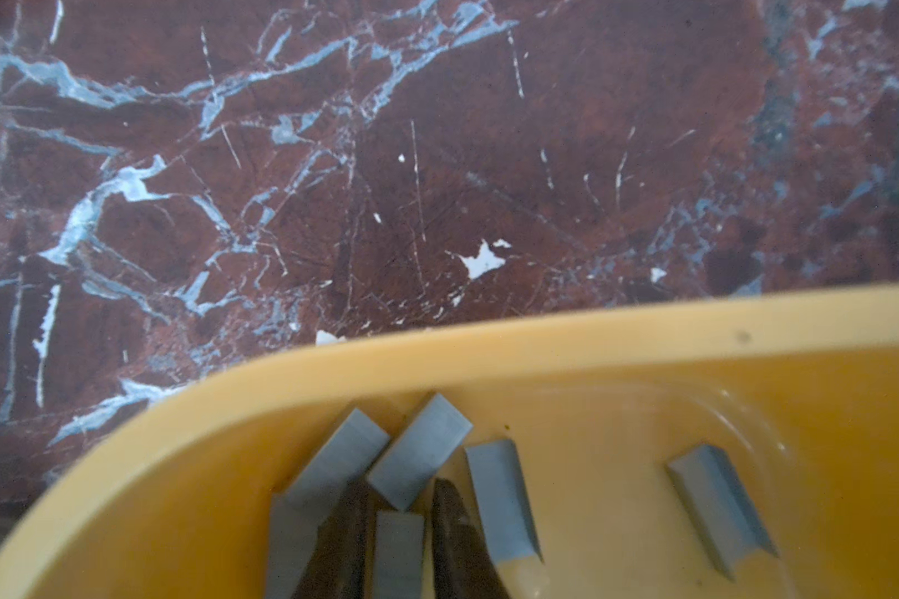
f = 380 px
Q: What gripper opening do I need for the grey strip near column 510, row 533, in mm? Roughly is fine. Digits only.
A: 13
Q: Find the depth of the grey strip near column 510, row 533. Measure in mm. Roughly is fine. Digits only.
A: 97
